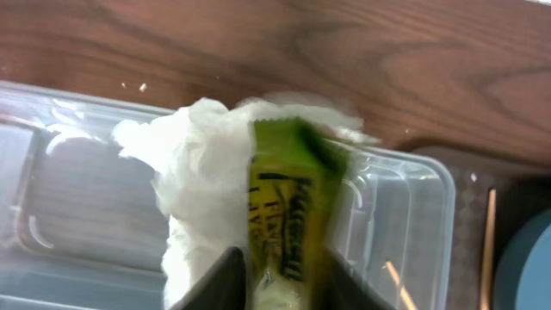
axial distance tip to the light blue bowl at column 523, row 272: 8.9 cm
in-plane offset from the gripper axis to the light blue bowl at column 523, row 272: right 19.9 cm, then down 11.1 cm
